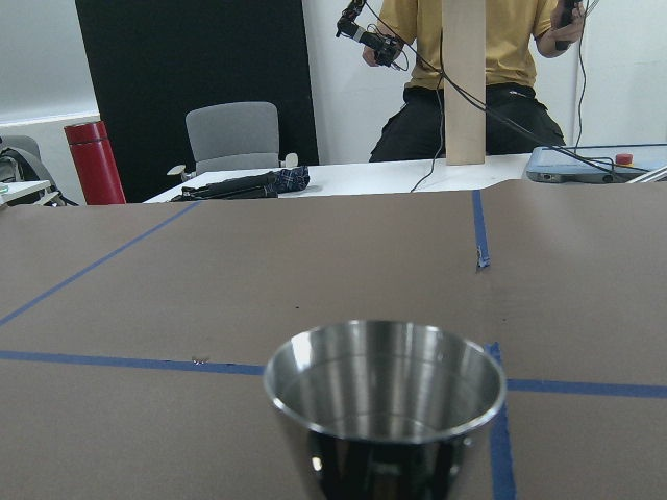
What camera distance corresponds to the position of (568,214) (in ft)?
1.667

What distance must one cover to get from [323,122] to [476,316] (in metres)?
2.308

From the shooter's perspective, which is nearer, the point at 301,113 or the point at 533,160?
the point at 533,160

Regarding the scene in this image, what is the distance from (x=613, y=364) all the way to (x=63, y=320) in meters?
0.412

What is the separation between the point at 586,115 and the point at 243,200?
2129 mm

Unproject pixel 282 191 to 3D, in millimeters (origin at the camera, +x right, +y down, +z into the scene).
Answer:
(-118, -142, 1119)

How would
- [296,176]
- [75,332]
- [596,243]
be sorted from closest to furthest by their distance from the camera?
[75,332] → [596,243] → [296,176]

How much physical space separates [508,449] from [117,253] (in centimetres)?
47.3

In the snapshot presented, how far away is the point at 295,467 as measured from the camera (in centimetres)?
23.2

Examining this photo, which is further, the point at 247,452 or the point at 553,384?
the point at 553,384

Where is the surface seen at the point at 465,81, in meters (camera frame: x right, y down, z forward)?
(0.307, -0.400, 1.134)

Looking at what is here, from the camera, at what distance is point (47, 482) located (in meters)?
0.241

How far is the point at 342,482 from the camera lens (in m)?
0.186

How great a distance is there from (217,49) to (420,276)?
221.8 centimetres

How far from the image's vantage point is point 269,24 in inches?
87.55

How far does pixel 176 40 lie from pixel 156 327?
229.4 centimetres

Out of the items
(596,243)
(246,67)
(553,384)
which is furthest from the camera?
(246,67)

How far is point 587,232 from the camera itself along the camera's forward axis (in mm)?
457

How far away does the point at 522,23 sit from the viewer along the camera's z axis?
1487mm

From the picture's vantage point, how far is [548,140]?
1334 millimetres

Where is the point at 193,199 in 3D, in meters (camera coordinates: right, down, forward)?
(-0.280, -0.106, 0.965)

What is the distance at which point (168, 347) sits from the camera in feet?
1.145

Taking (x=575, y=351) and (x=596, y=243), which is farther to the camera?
(x=596, y=243)
